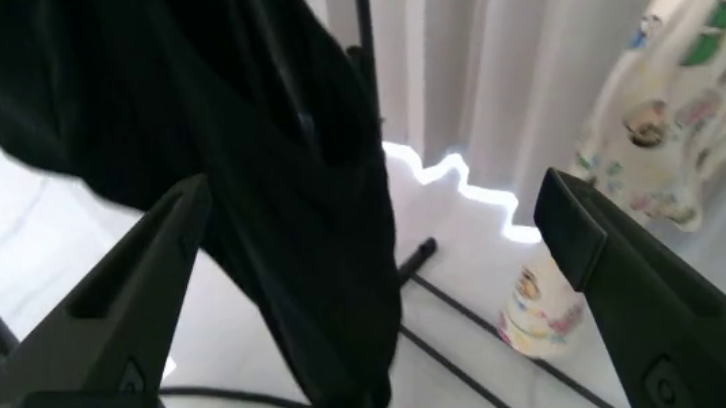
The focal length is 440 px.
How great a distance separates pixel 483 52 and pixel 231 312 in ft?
3.156

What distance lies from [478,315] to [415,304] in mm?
162

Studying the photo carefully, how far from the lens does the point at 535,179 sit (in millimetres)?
1185

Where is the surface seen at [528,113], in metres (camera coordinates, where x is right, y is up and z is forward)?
(0.411, 0.226, 1.108)

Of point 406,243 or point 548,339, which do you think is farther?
point 406,243

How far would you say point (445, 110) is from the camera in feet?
4.258

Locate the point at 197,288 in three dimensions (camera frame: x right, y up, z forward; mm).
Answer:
(-491, -250, 1288)

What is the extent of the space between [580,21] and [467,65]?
0.346 m

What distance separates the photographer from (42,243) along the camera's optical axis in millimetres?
1428

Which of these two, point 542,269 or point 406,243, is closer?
point 542,269

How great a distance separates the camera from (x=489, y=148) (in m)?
1.263

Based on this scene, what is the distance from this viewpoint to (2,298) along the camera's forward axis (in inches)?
51.89

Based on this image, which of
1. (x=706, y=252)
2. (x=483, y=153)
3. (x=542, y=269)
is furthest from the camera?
(x=483, y=153)

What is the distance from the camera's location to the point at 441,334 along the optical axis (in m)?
1.137

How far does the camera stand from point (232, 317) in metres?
1.221

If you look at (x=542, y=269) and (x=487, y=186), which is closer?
(x=542, y=269)

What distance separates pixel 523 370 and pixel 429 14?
0.889m

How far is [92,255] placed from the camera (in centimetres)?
136.4

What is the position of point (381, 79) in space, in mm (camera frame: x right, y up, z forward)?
(59, 390, 1372)

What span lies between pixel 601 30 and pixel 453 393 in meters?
0.836

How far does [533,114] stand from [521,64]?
128 millimetres

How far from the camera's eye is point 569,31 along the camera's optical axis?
88.9 cm

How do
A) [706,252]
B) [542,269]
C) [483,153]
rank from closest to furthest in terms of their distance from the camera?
[542,269] → [706,252] → [483,153]
